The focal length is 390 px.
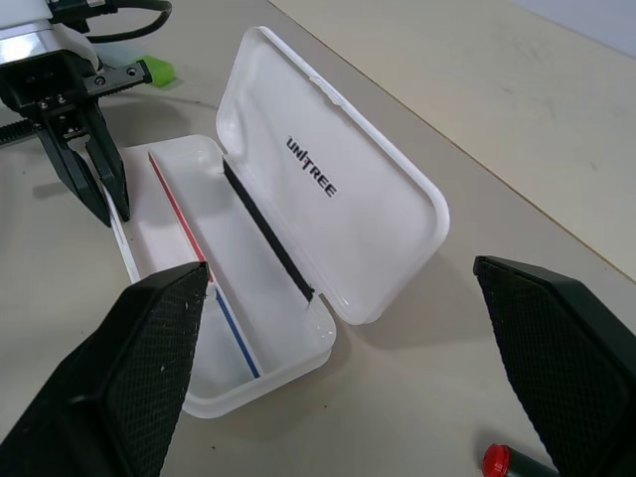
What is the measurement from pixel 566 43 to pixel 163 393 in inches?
24.40

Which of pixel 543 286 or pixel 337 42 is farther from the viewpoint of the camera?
pixel 337 42

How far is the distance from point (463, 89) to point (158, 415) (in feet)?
1.447

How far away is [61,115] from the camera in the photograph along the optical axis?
238 millimetres

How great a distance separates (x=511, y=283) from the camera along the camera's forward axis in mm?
85

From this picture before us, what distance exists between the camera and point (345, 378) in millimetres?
211

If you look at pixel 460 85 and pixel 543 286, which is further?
pixel 460 85

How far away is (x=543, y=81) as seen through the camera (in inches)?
17.34

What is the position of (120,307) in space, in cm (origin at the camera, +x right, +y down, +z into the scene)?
(-3.5, 1.3, 7.0)

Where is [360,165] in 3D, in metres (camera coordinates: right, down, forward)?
(0.024, -0.037, 0.199)

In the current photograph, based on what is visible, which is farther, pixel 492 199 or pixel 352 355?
pixel 492 199

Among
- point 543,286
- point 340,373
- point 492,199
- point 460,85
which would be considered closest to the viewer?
point 543,286

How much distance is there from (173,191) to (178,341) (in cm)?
22.0

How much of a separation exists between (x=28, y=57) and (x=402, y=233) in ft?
0.706

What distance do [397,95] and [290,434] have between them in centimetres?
34.1

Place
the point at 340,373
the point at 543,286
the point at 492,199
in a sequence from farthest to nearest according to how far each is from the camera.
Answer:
the point at 492,199 → the point at 340,373 → the point at 543,286

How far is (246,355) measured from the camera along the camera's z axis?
0.214 m

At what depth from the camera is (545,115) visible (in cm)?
39.7

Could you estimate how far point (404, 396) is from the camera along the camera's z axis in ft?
0.681

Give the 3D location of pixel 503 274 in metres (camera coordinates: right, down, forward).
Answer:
(0.043, 0.008, 0.089)

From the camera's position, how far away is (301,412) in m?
0.197

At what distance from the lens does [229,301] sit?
0.231m
